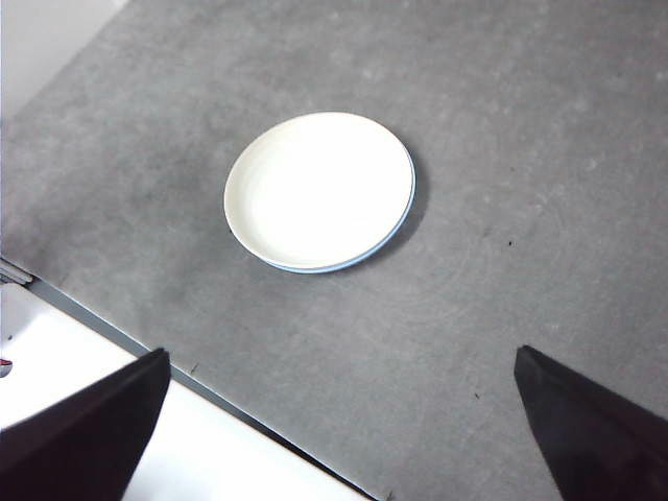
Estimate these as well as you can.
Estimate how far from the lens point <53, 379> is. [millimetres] It's roughly 492 millimetres from the lens.
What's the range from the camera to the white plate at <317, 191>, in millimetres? Somewhere near 521 millimetres.
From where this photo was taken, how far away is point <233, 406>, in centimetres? About 44.0 centimetres.
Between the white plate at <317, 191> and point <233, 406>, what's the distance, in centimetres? Approximately 23.8 centimetres.
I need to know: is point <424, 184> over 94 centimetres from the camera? No
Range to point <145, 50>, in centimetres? Estimated at 75.1 centimetres.
